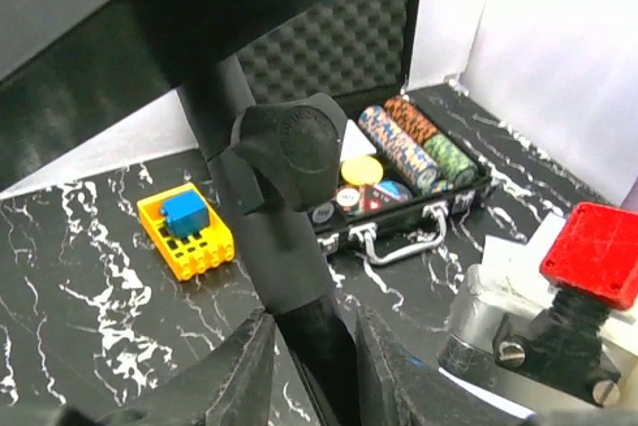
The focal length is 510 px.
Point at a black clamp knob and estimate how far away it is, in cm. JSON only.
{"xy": [291, 142], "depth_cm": 11.6}
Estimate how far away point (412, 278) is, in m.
0.545
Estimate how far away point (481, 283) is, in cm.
12.3
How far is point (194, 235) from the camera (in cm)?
56.2
